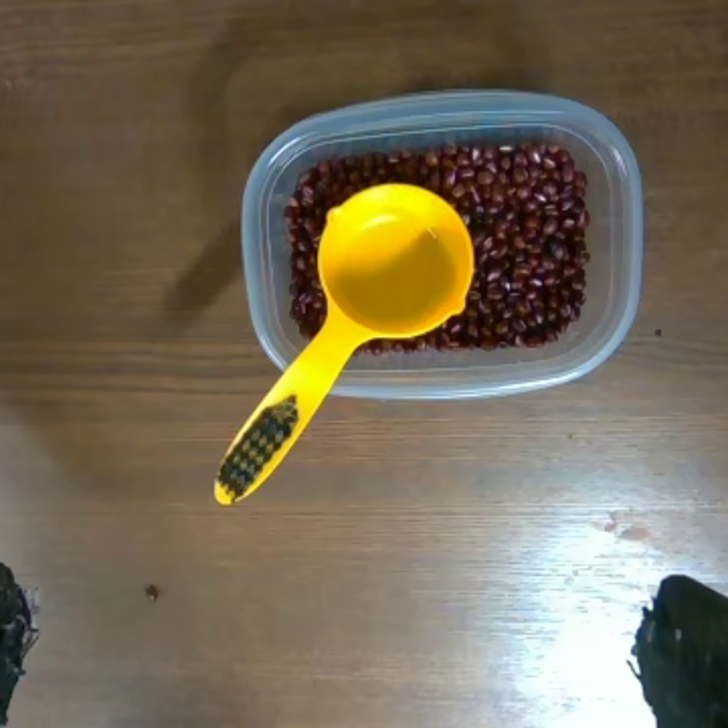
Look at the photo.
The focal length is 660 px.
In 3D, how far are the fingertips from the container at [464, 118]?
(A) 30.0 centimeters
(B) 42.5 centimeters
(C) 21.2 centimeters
C
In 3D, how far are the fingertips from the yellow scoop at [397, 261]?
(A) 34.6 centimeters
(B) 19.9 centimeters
B
